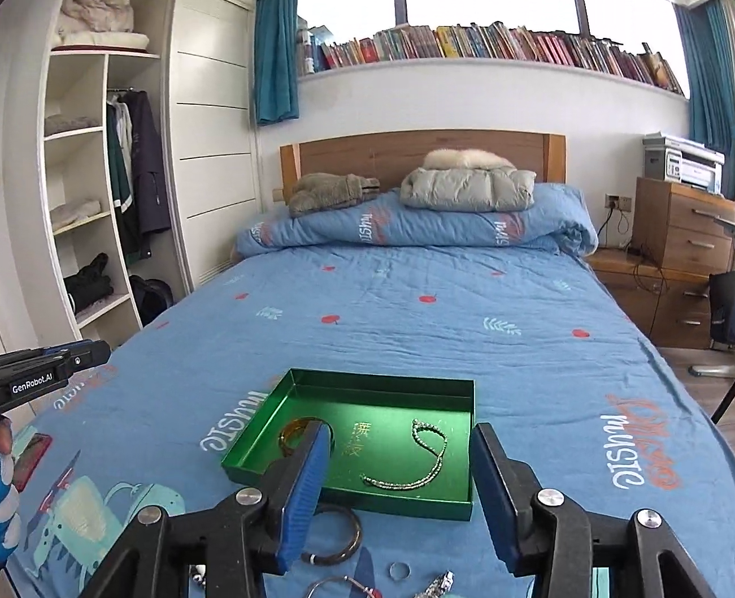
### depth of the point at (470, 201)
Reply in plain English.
I'd say 1288 mm.

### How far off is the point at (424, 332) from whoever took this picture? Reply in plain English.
Roughly 718 mm from the viewpoint.

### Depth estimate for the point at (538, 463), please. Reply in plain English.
I'd estimate 356 mm.

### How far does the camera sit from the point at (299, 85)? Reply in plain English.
1788 mm from the camera.

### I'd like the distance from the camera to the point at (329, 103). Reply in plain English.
About 1790 mm.

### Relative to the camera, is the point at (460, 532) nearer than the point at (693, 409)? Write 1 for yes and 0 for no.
1

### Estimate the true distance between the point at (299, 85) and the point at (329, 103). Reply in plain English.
Around 247 mm, point to point.

